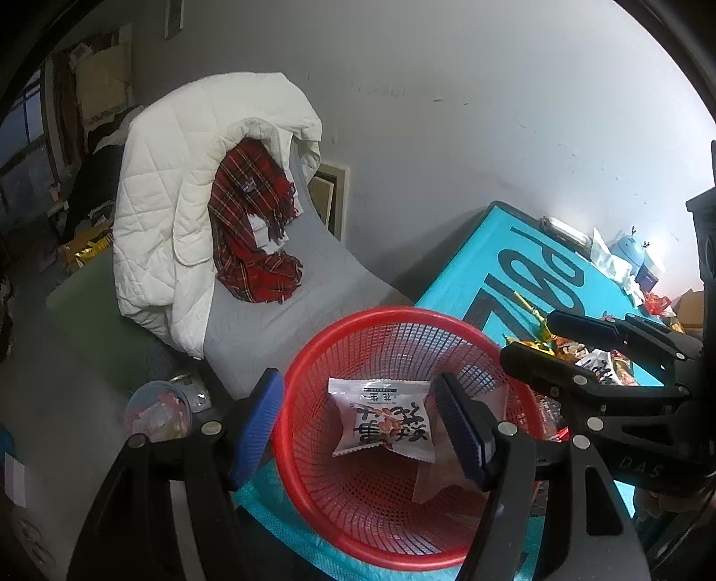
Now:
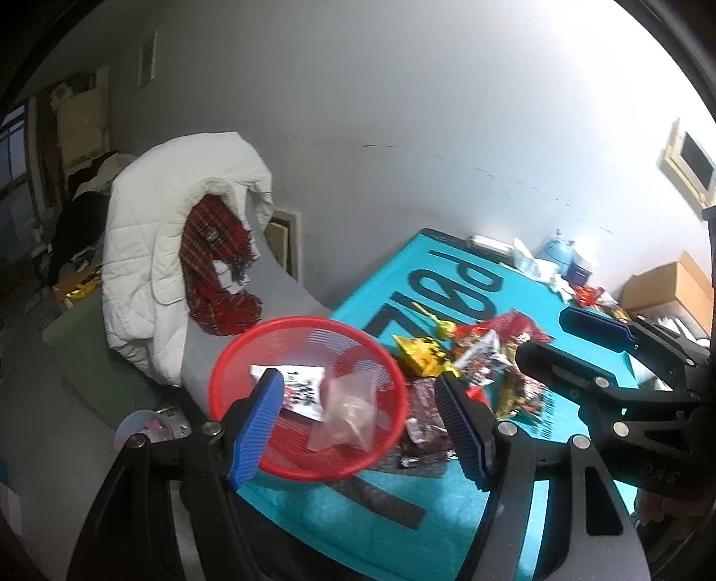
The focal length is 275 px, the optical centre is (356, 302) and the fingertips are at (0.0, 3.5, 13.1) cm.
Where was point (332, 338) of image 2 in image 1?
[435, 336]
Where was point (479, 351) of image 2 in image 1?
[591, 364]
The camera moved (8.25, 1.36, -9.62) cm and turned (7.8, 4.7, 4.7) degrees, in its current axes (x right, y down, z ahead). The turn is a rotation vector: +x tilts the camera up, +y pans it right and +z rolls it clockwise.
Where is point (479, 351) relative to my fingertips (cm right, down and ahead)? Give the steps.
Same point in image 1: (591, 364)
Lens distortion: too large to triangulate
Estimated depth ~ 31.0 cm
Right of the camera ~ 15.1 cm
Down from the camera ~ 6.0 cm
From the fingertips = (right, down, depth) - fingertips = (15.1, 6.0, 31.0) - (0.0, 3.5, 13.1) = (15.1, 2.5, 17.9) cm
Would closing now pinch that exact spot? no
